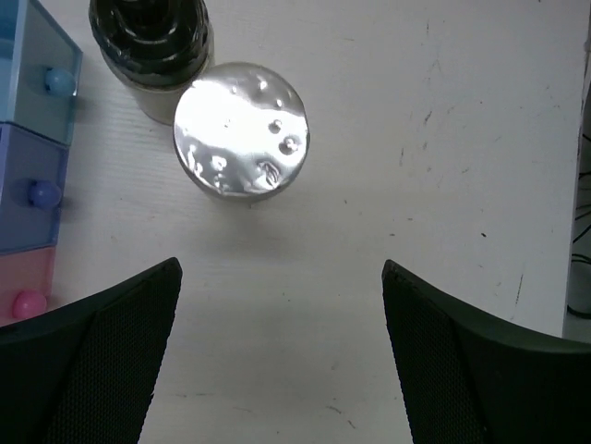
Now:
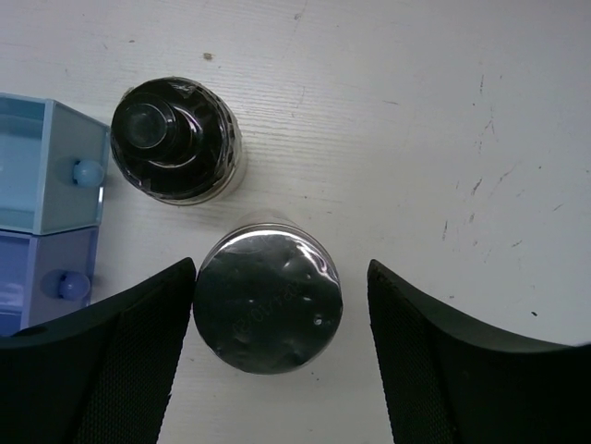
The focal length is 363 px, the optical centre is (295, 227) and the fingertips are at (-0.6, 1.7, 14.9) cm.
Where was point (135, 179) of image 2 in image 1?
[115, 50]
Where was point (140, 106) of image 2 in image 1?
out of view
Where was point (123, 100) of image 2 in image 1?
out of view
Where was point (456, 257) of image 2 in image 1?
[413, 182]
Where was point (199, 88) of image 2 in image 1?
out of view
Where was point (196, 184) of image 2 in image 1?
[173, 57]
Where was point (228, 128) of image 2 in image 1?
[203, 8]
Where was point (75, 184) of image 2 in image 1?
[47, 91]
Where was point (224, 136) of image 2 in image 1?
[199, 13]
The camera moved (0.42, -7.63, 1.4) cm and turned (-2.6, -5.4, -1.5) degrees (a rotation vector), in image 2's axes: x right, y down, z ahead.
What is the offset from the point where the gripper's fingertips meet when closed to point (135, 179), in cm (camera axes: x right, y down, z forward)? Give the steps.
In image 1: (115, 50)
Lens distortion: small
Without the rotation = (115, 50) rotated by (2.6, 5.4, 1.5) degrees = (157, 33)
Parallax in y = 33 - 179 = -146 px
Pixels from centre = 33 - 227 = -194 px
Depth = (focal length * move down - pixels from centre * move ahead) / parallax = (363 * (-7.63) - (-194) * 1.4) / (-146) = (-2769.69 - (-271.6)) / (-146) = -2498.09 / (-146) = 17.1 cm
Right of the camera = (x - centre x) * depth / focal length = (135 - 295) * 17.1 / 363 = -7.5 cm
Down from the camera = (y - centre y) * depth / focal length = (179 - 227) * 17.1 / 363 = -2.3 cm
Offset = (right, down, depth) - fingertips = (-7.5, -2.3, 17.1) - (-0.6, 1.7, 14.9) = (-6.9, -4.0, 2.2) cm
Between the fingers? no
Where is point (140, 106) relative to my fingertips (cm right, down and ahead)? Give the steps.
In image 1: out of view, so can't triangulate
Estimated depth ≈ 13.2 cm
Right of the camera = (x - centre x) * depth / focal length = (140 - 295) * 13.2 / 363 = -5.6 cm
Down from the camera = (y - centre y) * depth / focal length = (106 - 227) * 13.2 / 363 = -4.4 cm
Offset = (right, down, depth) - fingertips = (-5.6, -4.4, 13.2) - (-0.6, 1.7, 14.9) = (-5.0, -6.1, -1.7) cm
Between the fingers? no
